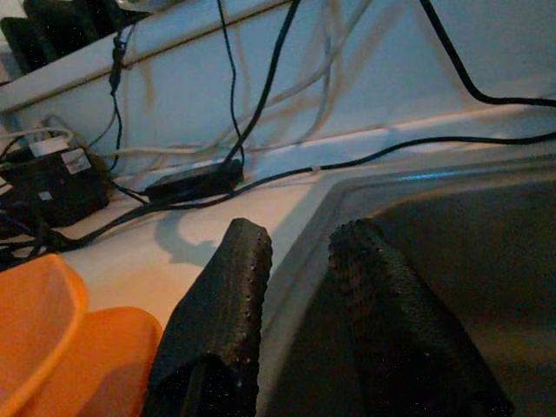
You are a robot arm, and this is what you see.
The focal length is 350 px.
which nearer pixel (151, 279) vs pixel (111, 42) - pixel (151, 279)
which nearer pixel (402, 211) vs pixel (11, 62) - pixel (402, 211)
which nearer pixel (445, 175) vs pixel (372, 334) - pixel (372, 334)
